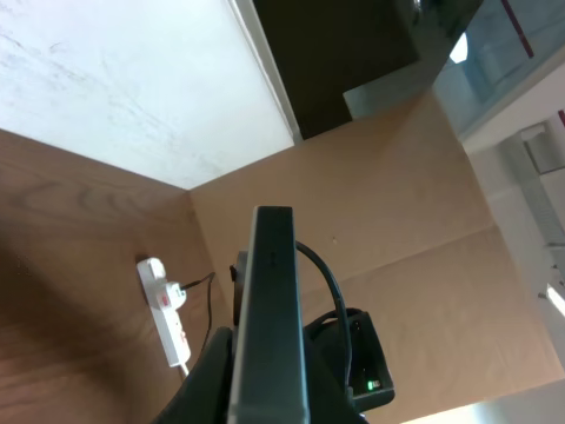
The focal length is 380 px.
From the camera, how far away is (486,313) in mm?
993

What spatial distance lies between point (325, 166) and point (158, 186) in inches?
18.19

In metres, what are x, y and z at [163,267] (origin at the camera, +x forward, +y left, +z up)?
(0.757, 0.241, -0.112)

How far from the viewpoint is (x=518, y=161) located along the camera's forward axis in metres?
2.839

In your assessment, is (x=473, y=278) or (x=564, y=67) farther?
(x=564, y=67)

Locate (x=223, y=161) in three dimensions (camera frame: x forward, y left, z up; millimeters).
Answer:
(1034, 163, 136)

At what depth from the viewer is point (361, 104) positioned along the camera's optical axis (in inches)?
42.72

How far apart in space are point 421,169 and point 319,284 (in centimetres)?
41.7

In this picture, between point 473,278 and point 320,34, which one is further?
point 473,278

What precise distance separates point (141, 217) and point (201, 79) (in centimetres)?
37.1

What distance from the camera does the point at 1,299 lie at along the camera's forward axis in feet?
1.342

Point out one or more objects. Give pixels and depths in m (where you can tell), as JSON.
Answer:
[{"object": "phone", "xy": [273, 293]}, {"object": "socket", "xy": [167, 312], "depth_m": 0.716}]

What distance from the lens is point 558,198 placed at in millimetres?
2655

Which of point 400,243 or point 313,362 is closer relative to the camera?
point 313,362

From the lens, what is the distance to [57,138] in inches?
23.05

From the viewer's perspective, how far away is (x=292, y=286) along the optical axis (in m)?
0.082

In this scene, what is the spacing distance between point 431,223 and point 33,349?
3.017 ft

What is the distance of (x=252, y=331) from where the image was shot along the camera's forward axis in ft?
0.232
